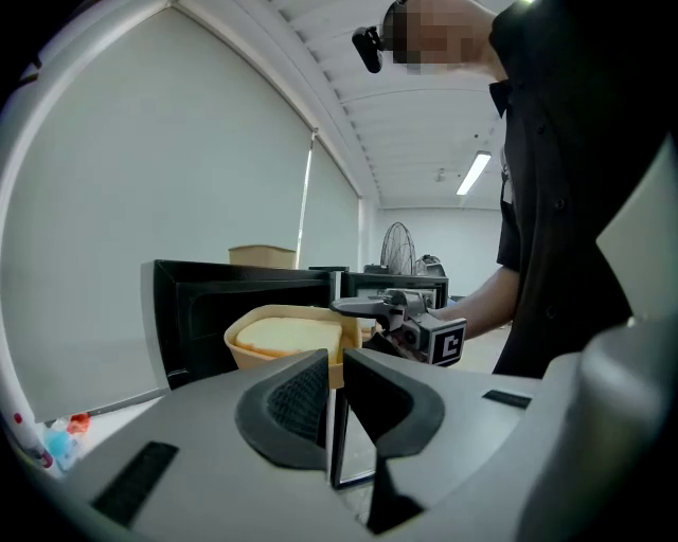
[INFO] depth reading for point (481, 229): 2.8 meters
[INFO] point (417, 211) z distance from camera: 3.4 meters
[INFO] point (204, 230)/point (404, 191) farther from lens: point (404, 191)
